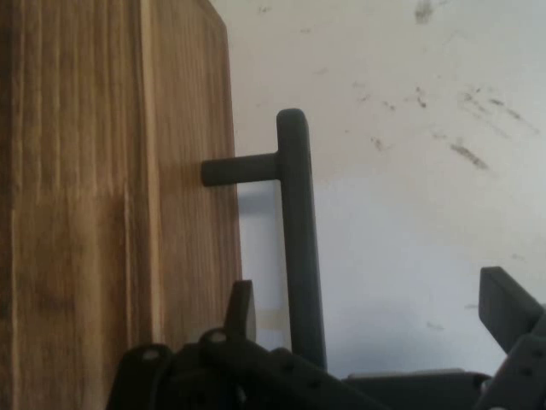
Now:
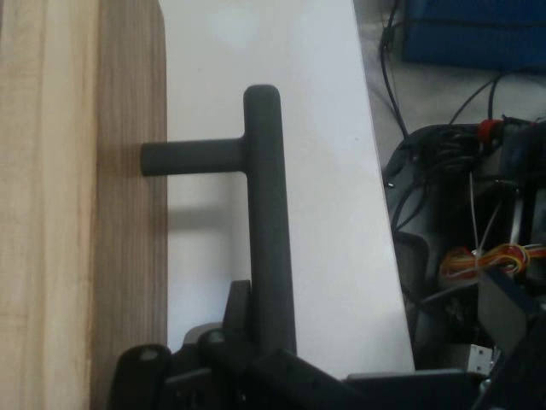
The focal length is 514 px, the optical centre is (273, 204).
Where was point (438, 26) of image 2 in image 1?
out of view
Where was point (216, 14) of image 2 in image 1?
out of view
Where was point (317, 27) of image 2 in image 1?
out of view
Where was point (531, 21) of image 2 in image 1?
out of view
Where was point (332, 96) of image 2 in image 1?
out of view
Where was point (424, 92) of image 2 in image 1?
out of view
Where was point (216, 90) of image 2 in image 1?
out of view
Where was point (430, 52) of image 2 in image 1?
out of view
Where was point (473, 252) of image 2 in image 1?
out of view
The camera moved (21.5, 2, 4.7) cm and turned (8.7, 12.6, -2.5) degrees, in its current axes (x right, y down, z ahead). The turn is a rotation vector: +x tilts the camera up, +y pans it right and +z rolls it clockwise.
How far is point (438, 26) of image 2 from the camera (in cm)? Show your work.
In image 1: out of view, so can't triangulate
Depth by eye ≈ 76.2 cm
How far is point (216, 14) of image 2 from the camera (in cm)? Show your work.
In image 1: out of view, so can't triangulate
Depth by eye ≈ 29.8 cm
